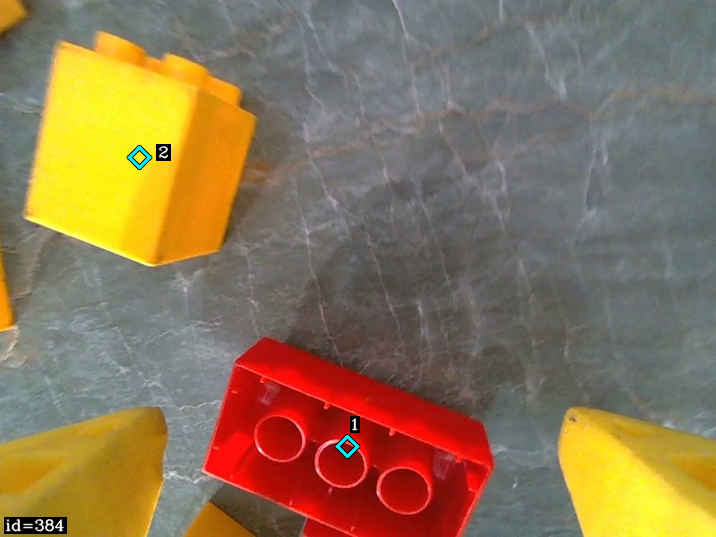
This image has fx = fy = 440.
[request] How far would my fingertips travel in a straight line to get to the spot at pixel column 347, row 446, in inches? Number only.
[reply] 0.8
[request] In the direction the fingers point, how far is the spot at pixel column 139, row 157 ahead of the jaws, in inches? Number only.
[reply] 0.8
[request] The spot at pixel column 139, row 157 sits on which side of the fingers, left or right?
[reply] left
